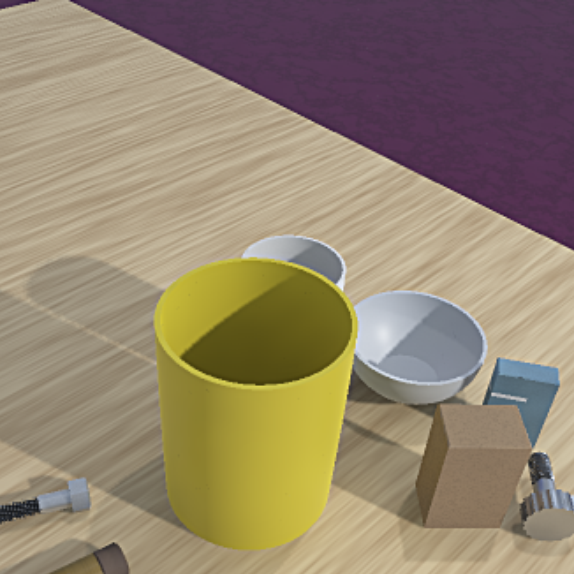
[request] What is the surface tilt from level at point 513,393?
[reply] 90°.
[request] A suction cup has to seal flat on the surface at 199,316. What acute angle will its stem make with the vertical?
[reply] 90°.
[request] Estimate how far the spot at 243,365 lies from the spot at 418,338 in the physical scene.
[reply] 132 mm.
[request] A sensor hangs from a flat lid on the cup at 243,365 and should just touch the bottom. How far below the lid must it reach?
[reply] 107 mm.
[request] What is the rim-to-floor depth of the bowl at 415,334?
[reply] 35 mm.
